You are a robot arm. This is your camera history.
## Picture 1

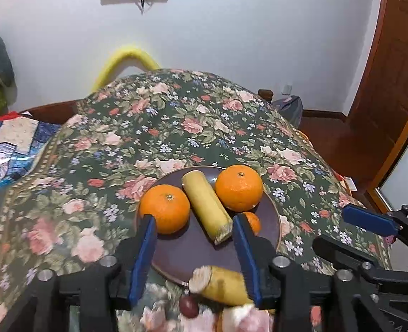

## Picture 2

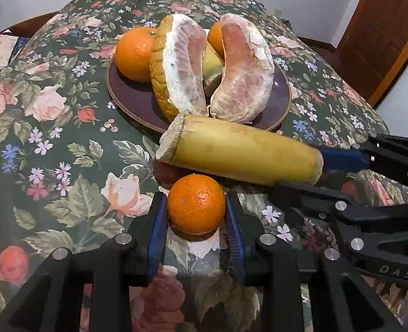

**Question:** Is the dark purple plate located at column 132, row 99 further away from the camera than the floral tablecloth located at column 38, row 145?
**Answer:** Yes.

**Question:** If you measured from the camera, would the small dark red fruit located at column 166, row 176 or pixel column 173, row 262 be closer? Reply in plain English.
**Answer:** For the small dark red fruit located at column 166, row 176 versus pixel column 173, row 262, closer to the camera is pixel column 173, row 262.

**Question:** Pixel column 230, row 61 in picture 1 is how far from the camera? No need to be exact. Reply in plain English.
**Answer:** The camera is separated from pixel column 230, row 61 in picture 1 by 144 cm.

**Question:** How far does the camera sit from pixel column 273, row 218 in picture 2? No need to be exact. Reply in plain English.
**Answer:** From the lens, pixel column 273, row 218 in picture 2 is about 14 cm away.

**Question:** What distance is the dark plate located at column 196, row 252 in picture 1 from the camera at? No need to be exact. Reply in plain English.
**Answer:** From the lens, the dark plate located at column 196, row 252 in picture 1 is about 26 cm away.

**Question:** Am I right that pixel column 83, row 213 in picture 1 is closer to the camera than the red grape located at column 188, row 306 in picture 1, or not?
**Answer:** No.

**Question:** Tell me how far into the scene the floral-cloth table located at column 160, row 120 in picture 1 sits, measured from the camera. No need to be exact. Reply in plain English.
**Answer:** From where the picture was taken, the floral-cloth table located at column 160, row 120 in picture 1 is about 49 cm away.

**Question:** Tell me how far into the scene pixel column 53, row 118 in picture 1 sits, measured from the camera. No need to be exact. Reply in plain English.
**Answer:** Pixel column 53, row 118 in picture 1 appears at a camera distance of 76 cm.

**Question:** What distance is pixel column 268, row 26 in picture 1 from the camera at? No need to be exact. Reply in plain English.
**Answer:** Judging by eye, pixel column 268, row 26 in picture 1 is 129 cm from the camera.

